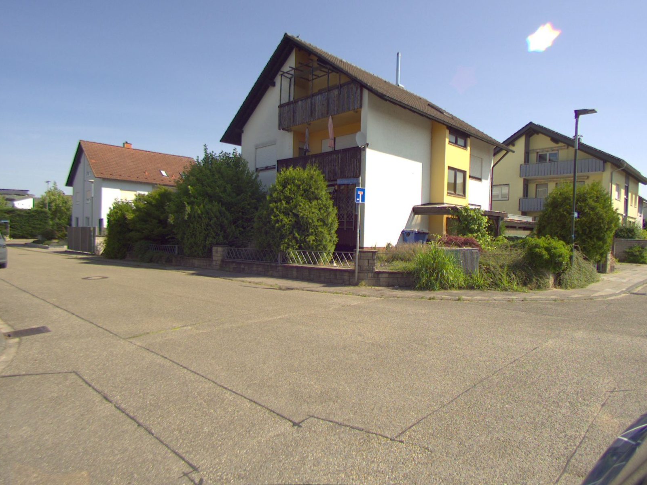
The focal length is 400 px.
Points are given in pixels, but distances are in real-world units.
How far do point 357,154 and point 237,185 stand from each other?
6603mm

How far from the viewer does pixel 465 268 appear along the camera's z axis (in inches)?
448

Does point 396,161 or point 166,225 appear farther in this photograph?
point 166,225

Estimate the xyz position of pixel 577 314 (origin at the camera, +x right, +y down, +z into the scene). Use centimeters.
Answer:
(484, 133, 788)

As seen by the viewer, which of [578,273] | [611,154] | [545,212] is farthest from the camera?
[611,154]

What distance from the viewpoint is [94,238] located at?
2782cm

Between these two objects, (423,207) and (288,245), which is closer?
(288,245)

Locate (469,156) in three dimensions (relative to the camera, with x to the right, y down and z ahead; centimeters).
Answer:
(771, -438, 2149)

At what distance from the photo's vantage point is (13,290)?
33.0 ft

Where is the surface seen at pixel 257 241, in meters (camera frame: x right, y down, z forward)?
(-2.52, -0.05, 15.25)

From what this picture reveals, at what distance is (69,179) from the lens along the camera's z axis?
153ft

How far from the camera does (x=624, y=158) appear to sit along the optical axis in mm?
29856

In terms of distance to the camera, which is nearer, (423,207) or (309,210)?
(309,210)

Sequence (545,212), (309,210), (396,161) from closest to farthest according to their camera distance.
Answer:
(309,210), (545,212), (396,161)

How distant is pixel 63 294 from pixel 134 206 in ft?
49.5

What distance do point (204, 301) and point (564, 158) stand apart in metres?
35.2

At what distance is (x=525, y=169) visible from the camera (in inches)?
1367

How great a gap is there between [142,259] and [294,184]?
11.4 metres

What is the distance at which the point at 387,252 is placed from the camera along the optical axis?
55.5 ft

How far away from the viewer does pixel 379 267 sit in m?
13.3

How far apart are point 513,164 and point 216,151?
2665 cm

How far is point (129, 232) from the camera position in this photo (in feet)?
75.6

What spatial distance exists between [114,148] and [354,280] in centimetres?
4291
